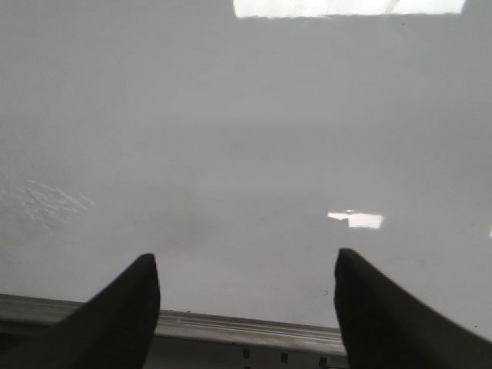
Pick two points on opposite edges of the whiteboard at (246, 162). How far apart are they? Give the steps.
Physical size: about 22.1 cm
Opposite edges: (246, 18), (246, 317)
Size in the image = 317 - 18 = 299 px
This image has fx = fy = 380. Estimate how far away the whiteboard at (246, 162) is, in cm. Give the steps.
Depth = focal length * physical size / size in the image = 380 * 22.1 / 299 = 28.1 cm
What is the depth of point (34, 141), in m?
0.304
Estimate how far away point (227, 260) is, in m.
0.286
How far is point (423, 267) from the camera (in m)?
0.269
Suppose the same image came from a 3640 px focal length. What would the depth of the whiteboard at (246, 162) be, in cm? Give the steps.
Depth = focal length * physical size / size in the image = 3640 * 22.1 / 299 = 269.0 cm
